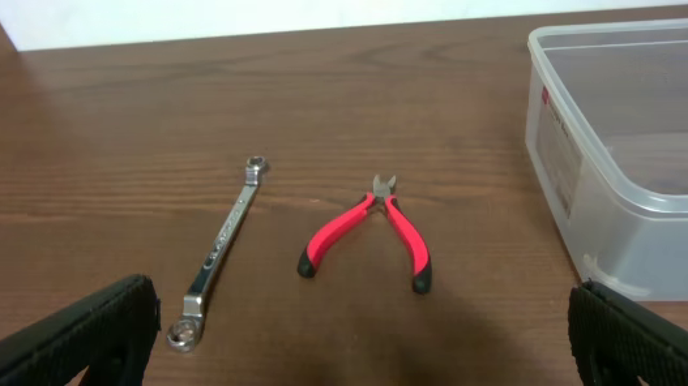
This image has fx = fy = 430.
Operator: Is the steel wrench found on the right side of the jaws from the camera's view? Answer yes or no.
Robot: No.
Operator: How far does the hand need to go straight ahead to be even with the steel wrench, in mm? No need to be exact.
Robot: 164 mm.
